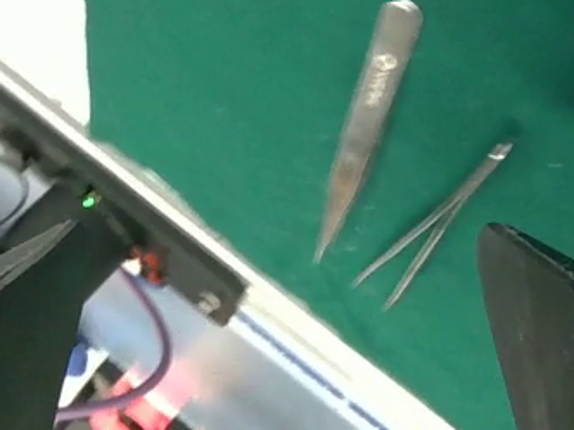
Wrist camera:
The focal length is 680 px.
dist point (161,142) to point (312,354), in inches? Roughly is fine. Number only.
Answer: 6
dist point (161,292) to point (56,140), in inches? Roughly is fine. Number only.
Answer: 6
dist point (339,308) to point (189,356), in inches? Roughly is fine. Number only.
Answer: 13
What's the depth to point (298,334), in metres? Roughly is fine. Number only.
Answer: 0.39
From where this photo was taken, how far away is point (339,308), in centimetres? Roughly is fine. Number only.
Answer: 32
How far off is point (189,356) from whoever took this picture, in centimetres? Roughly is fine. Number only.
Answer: 61
